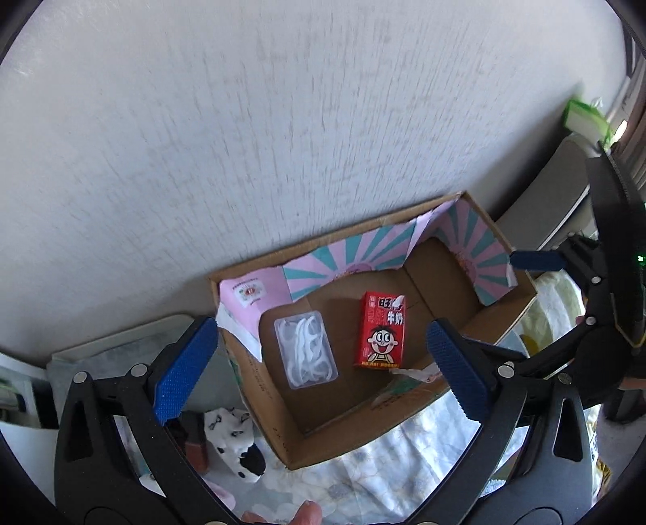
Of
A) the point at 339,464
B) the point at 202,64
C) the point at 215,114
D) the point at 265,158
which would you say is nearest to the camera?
the point at 202,64

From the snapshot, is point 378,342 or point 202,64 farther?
point 378,342

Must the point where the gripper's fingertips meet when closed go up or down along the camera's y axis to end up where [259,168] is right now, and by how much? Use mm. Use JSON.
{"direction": "up", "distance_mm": 92}

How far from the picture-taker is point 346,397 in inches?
9.90

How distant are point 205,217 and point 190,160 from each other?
0.158ft

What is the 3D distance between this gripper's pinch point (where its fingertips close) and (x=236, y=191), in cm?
10.0

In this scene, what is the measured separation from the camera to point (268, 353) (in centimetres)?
27.0

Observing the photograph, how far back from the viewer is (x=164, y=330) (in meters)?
0.258

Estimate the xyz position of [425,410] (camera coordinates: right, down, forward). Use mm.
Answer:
(120, 178, 236)

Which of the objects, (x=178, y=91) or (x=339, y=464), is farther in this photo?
(x=339, y=464)

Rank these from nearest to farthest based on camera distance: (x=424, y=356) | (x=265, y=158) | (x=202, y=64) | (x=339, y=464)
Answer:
(x=202, y=64) < (x=265, y=158) < (x=339, y=464) < (x=424, y=356)

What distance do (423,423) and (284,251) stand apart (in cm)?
25.3

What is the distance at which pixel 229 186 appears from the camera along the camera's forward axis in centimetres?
14.5

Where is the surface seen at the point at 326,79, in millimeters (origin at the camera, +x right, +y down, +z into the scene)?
(1, -97, 108)

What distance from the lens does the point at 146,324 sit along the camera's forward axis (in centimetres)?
24.4

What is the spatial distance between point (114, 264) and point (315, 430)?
25.7 centimetres

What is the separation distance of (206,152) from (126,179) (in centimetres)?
5.2

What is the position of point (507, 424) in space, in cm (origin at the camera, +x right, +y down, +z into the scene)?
(4.6, 4.1, 3.8)

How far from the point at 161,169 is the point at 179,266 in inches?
3.94

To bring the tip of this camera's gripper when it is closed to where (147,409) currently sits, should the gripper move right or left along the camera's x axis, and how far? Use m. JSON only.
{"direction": "left", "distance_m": 0.048}

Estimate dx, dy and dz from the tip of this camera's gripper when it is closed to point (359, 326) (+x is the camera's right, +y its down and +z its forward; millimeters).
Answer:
(43, 45, 160)

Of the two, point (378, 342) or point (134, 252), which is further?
point (378, 342)

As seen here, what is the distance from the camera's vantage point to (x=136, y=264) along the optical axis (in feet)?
0.533

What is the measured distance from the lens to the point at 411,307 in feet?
1.020

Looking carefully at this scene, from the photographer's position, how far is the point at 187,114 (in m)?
0.095

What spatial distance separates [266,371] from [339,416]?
0.318ft

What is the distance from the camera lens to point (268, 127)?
12.1 centimetres
